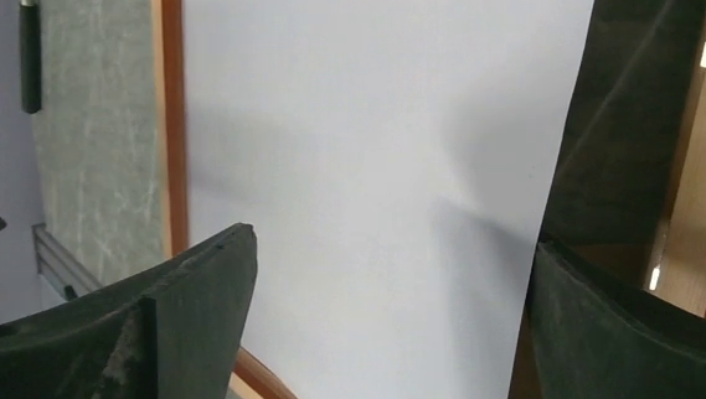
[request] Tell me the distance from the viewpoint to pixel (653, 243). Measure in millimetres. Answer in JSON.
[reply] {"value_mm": 170}
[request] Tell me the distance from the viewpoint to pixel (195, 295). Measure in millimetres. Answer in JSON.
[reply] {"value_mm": 114}
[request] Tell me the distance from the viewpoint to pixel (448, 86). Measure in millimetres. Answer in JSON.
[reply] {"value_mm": 207}
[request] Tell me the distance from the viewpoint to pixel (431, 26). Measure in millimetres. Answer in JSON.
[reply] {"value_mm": 208}
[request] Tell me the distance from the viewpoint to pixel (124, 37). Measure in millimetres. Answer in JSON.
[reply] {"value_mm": 441}
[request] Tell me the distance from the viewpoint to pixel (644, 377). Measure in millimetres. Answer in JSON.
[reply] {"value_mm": 70}
